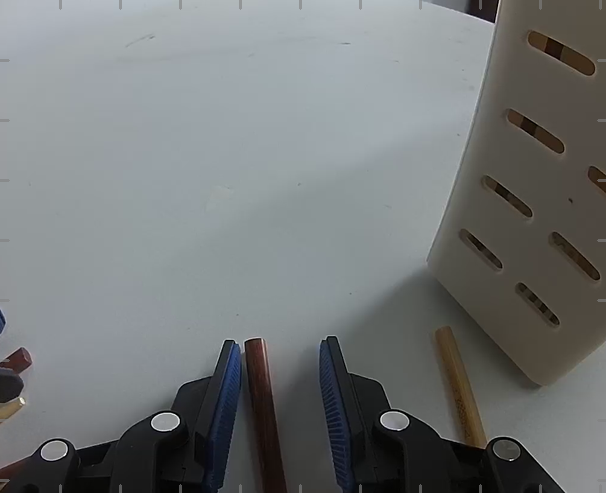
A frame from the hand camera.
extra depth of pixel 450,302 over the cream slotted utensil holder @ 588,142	7.7 cm
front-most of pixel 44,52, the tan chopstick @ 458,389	The tan chopstick @ 458,389
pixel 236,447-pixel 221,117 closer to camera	Pixel 236,447
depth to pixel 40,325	13.1 cm
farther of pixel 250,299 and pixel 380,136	Pixel 380,136
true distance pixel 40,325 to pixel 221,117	17.2 cm
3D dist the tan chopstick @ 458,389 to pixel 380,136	16.0 cm
